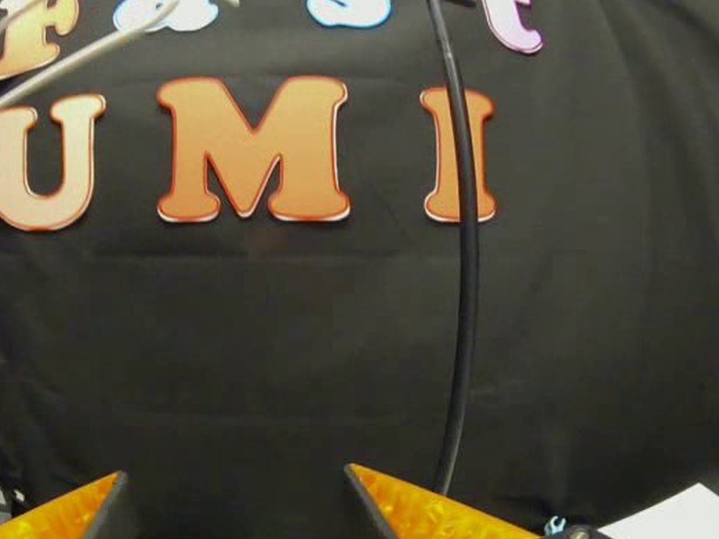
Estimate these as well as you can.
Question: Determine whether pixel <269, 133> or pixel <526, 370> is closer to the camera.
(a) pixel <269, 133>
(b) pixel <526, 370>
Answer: (a) pixel <269, 133>

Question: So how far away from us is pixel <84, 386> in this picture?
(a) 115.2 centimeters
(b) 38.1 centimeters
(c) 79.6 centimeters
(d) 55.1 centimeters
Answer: (c) 79.6 centimeters

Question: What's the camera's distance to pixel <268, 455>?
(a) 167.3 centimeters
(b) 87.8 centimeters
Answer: (b) 87.8 centimeters

